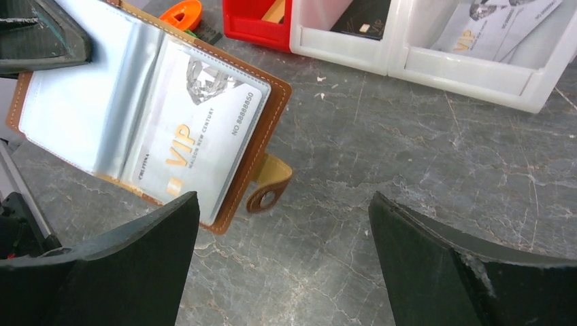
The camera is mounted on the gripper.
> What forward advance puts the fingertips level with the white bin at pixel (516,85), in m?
Approximately 0.099 metres.
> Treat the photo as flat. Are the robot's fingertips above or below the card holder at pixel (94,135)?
The robot's fingertips appear below the card holder at pixel (94,135) in the photo.
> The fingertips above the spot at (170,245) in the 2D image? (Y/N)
Y.
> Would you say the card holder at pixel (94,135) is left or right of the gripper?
Left, no doubt.
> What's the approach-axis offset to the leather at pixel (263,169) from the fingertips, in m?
Looks like 0.024 metres.
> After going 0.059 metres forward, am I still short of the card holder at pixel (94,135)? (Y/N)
N
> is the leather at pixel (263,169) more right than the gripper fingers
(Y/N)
N
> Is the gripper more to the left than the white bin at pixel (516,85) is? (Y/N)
Y
